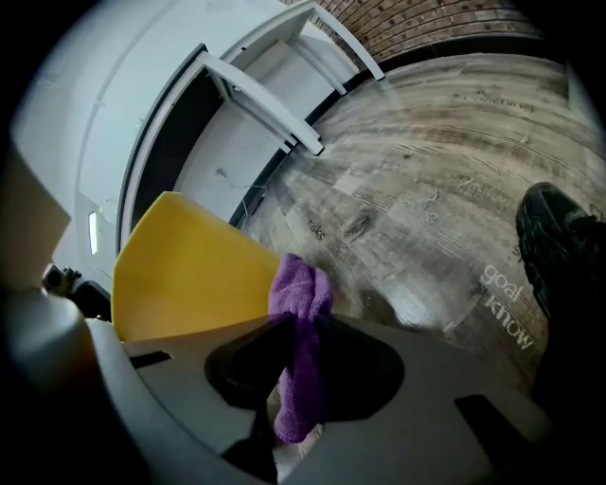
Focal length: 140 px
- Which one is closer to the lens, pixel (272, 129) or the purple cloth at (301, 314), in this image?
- the purple cloth at (301, 314)
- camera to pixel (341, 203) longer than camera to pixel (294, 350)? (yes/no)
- yes
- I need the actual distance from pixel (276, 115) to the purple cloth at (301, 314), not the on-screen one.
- roughly 727 mm
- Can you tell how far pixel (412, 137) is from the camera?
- roughly 264 mm
